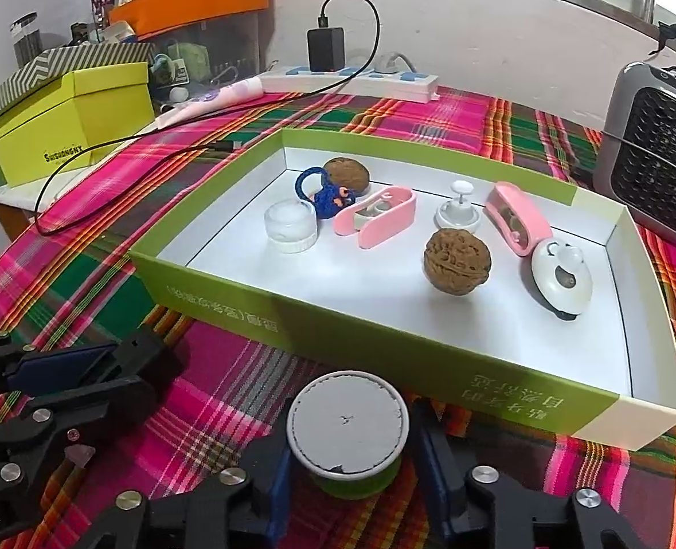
Give the range difference of pixel (x=617, y=234) relative to pixel (x=226, y=317). A rough figure will do.
=> 28 millimeters, approximately.
How far is pixel (x=358, y=278) from where the picture was taken? A rough figure will do.
=> Looks like 171 millimeters.
Need depth of pixel (x=234, y=236) from the camera. A rough figure will do.
=> About 201 millimeters.
Depth reading at pixel (x=450, y=238)? A rough figure will do.
=> Estimated at 153 millimeters.
